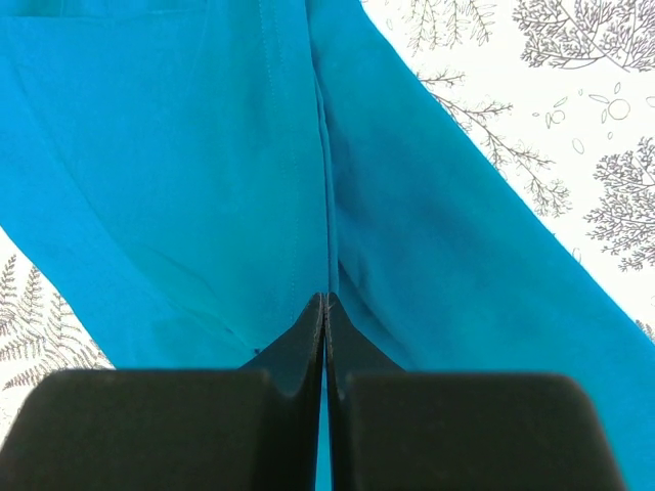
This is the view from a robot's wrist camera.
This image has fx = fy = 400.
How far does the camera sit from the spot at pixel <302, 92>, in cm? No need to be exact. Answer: 19 centimeters
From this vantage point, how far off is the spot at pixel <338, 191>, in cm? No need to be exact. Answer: 20 centimeters
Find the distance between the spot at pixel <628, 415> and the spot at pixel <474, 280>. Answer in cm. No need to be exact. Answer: 10 centimeters
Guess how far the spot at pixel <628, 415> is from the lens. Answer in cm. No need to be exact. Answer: 19 centimeters
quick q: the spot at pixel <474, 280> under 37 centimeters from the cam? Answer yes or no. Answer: yes
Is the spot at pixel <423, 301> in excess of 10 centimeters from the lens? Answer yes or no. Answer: yes
